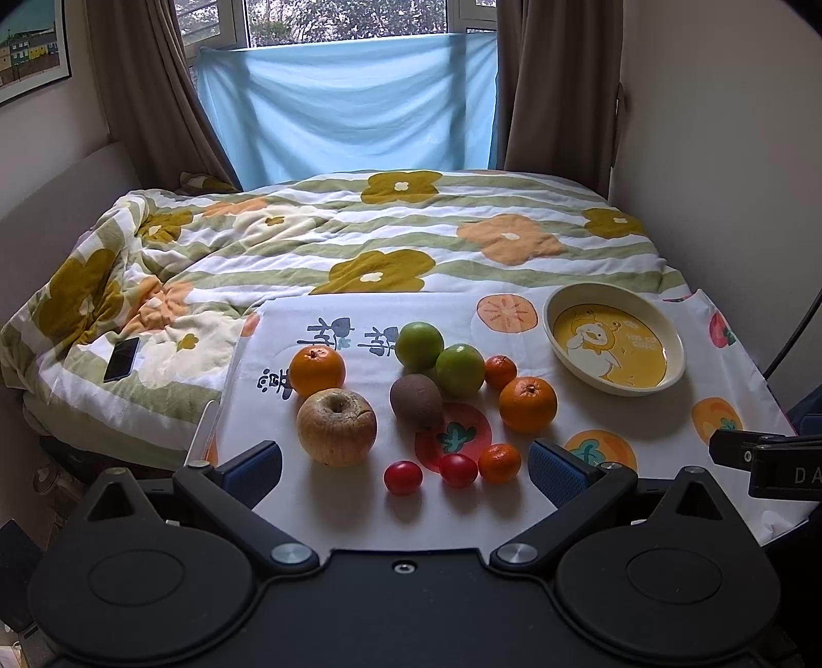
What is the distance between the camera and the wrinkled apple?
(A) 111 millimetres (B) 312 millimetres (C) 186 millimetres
B
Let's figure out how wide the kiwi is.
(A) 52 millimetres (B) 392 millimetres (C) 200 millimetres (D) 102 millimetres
A
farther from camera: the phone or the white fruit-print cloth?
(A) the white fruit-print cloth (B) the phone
B
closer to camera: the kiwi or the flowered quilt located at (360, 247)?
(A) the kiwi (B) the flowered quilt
A
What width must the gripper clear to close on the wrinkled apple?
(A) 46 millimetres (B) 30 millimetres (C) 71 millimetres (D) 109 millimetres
C
